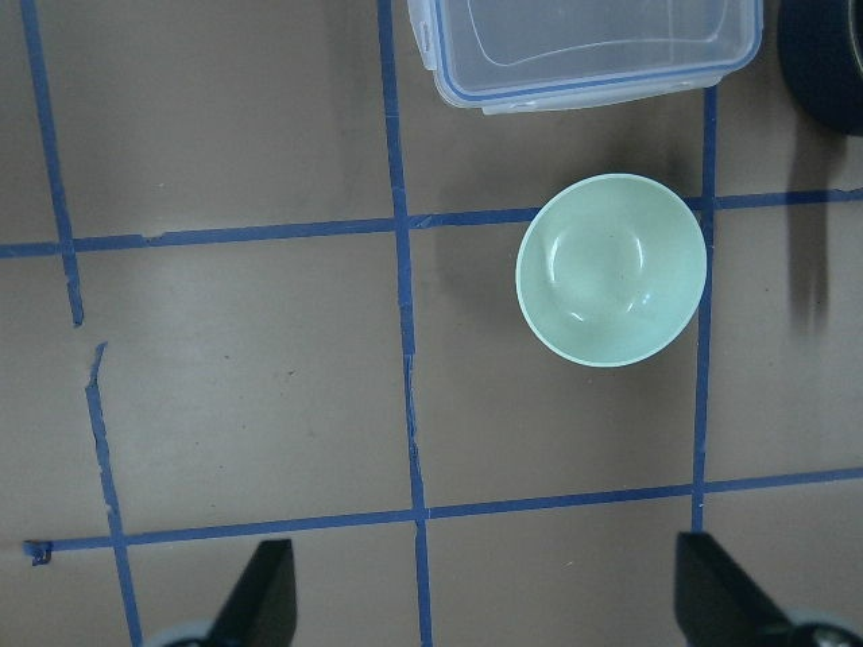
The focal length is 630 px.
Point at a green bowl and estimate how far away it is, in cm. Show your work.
Location: (612, 255)
Edge pixels: (610, 174), (610, 365)
Span in the image = 365 - 174 = 191 px
Actual span ≈ 13.6 cm
Distance from the camera = focal length × actual span / span in the image = 630 × 13.6 / 191 = 44.9 cm
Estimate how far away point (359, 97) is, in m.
0.454
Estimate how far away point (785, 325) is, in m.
0.510
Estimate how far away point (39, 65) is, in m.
0.437
